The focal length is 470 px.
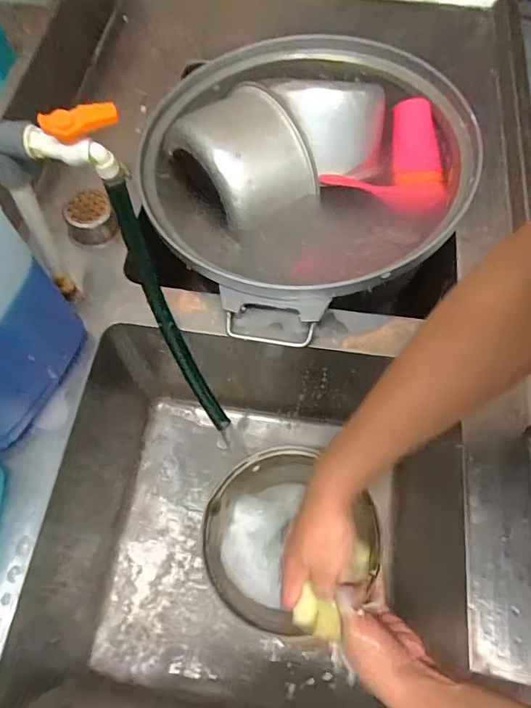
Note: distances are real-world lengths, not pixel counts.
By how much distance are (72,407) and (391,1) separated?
3.148 feet

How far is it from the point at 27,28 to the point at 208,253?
1.985ft

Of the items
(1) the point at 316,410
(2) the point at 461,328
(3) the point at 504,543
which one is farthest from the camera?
(1) the point at 316,410

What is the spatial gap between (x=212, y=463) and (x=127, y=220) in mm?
488

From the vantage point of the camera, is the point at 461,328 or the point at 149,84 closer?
the point at 461,328

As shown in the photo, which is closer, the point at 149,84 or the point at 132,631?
the point at 132,631

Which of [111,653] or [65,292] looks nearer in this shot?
[65,292]

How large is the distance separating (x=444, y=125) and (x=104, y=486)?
0.772 metres

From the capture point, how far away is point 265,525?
598mm

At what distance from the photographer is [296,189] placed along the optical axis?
2.055 ft

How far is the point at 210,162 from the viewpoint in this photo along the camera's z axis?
1.961 ft

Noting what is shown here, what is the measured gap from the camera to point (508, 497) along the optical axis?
50.7cm

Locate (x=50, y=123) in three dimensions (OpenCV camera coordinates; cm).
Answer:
(-17.8, -19.0, 38.6)

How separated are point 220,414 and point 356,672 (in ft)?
1.032

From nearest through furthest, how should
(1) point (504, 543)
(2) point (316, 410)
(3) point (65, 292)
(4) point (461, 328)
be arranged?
1. (4) point (461, 328)
2. (1) point (504, 543)
3. (3) point (65, 292)
4. (2) point (316, 410)

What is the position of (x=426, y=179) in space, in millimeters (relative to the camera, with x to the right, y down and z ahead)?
(232, -251, 672)

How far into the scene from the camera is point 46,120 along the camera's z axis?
0.385 meters

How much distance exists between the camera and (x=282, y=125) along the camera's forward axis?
1.995 ft

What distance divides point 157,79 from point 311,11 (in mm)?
407

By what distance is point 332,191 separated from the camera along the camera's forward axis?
0.652 m

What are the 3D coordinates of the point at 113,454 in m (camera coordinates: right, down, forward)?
(-0.260, 0.172, 0.798)

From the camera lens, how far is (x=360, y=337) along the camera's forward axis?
588 mm

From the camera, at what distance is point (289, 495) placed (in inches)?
24.75
